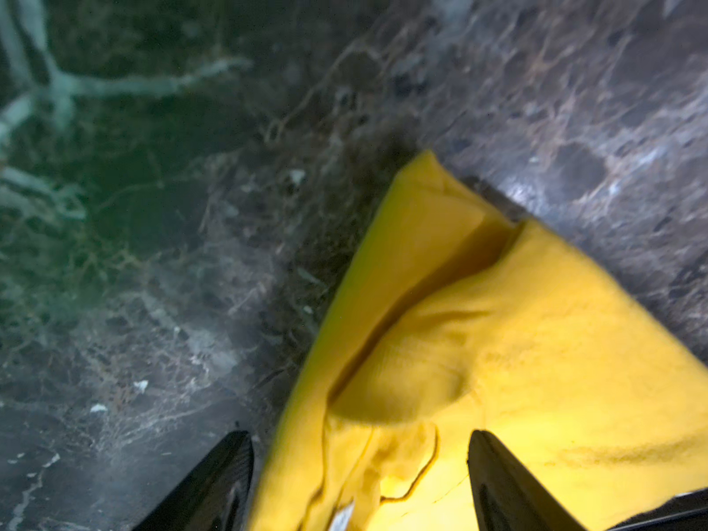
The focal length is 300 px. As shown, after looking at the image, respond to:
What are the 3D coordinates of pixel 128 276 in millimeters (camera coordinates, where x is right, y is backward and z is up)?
(-77, -102, -3)

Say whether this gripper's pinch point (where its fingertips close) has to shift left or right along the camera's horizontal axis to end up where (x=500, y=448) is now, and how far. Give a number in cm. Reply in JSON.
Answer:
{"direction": "right", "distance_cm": 3.9}

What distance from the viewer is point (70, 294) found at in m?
0.11

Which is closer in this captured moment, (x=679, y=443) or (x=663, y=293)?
(x=663, y=293)

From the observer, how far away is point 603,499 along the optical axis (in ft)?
0.51

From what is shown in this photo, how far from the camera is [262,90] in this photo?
0.07m

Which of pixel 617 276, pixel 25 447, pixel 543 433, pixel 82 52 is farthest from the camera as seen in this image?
pixel 25 447

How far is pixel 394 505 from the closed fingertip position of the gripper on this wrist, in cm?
7.2

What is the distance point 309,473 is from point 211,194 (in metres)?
0.10

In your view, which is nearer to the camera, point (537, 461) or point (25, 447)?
point (537, 461)

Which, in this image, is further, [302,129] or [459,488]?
[459,488]

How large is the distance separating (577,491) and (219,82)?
224mm

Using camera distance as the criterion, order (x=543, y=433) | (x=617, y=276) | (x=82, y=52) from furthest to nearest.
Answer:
1. (x=543, y=433)
2. (x=617, y=276)
3. (x=82, y=52)

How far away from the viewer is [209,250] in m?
0.10

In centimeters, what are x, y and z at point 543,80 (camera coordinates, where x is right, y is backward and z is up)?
(4.7, -7.4, 4.2)

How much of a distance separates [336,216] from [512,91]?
55 millimetres

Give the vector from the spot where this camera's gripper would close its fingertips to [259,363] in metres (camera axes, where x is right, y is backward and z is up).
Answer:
(-0.041, -0.032, 0.013)

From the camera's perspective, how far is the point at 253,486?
0.16m

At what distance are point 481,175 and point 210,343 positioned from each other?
0.372ft

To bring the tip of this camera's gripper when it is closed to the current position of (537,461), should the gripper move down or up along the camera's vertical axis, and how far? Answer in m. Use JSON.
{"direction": "down", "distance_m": 0.033}

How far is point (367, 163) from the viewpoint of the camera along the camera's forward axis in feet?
0.28

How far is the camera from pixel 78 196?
88mm

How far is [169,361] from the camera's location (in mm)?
124

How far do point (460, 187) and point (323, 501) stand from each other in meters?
0.12

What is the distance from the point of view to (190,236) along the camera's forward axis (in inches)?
3.74

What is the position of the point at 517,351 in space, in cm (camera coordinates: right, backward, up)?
(5.8, -10.5, -2.8)
